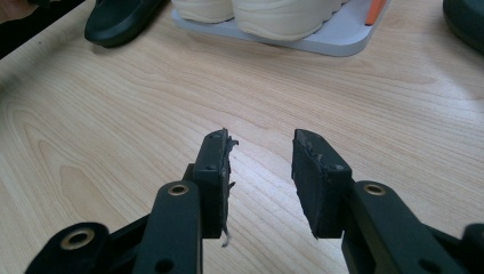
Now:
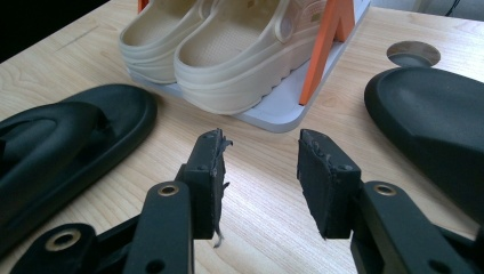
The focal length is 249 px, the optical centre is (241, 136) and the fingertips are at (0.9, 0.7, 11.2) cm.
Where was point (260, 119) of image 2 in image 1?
[324, 42]
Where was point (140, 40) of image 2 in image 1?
out of view
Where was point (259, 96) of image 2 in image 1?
[320, 21]
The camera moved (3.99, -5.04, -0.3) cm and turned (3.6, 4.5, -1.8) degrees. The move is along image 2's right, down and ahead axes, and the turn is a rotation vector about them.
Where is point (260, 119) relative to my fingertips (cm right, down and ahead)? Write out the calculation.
In image 1: (324, 42)
Lens distortion: small
With the camera's turn undone = (324, 42) rotated by (-3.6, -4.5, 1.8) degrees = (304, 64)
Disparity in y = 64 - 119 = -55 px
Pixels from centre = 64 - 136 = -72 px
Depth = (focal length * move down - pixels from centre * move ahead) / disparity = (249 * (-5.04) - (-72) * (-0.3)) / (-55) = (-1254.96 - 21.6) / (-55) = -1276.56 / (-55) = 23.2 cm
Right of the camera = (x - centre x) * depth / focal length = (260 - 241) * 23.2 / 249 = 1.8 cm
Down from the camera = (y - centre y) * depth / focal length = (119 - 136) * 23.2 / 249 = -1.6 cm
From the fingertips = (right, down, depth) - fingertips = (1.8, -1.6, 23.2) - (0.9, 0.7, 11.2) = (0.9, -2.3, 12.0) cm
Between the fingers? no
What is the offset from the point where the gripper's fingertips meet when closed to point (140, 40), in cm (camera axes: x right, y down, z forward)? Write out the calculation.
In image 1: out of view, so can't triangulate
Depth ~ 28.7 cm
Right of the camera = (x - centre x) * depth / focal length = (140 - 241) * 28.7 / 249 = -11.6 cm
Down from the camera = (y - centre y) * depth / focal length = (40 - 136) * 28.7 / 249 = -11.1 cm
From the fingertips = (right, down, depth) - fingertips = (-11.6, -11.1, 28.7) - (0.9, 0.7, 11.2) = (-12.5, -11.8, 17.5) cm
Between the fingers? no
